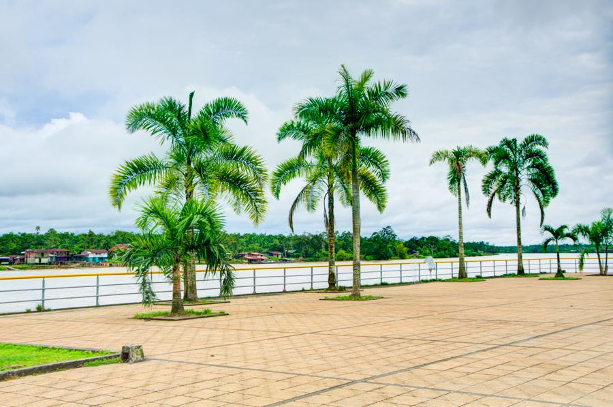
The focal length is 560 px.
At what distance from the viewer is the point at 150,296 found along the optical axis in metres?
13.4

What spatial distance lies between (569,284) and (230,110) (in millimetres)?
18029

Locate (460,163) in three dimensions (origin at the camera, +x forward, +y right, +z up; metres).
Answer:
(33.22, 9.05, 2.33)

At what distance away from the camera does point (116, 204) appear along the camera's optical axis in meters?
17.2

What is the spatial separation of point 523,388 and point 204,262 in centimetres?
985

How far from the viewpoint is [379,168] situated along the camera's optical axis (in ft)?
76.3

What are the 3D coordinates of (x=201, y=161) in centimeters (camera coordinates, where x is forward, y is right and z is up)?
(1742, -323, 128)

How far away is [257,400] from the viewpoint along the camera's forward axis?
17.9 feet

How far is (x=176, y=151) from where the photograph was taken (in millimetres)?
17578

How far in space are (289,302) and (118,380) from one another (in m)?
12.5

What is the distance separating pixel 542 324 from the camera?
11.2 metres

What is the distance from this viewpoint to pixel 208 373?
271 inches

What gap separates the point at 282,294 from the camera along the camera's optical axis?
23062mm

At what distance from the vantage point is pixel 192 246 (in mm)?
13914

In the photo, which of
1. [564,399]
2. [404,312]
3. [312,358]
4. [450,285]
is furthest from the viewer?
[450,285]

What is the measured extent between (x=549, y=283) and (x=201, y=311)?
19.0 m

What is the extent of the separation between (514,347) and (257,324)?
5.80 m

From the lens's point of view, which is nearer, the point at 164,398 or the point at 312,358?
the point at 164,398

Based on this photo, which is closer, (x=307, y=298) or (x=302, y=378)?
(x=302, y=378)

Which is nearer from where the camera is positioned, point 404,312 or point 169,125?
point 404,312

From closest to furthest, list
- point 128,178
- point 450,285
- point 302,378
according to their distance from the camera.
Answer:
point 302,378 < point 128,178 < point 450,285

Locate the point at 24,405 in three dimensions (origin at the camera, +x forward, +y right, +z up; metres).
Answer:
(5.39, -2.69, -1.94)

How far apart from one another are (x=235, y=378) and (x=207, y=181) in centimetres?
1142
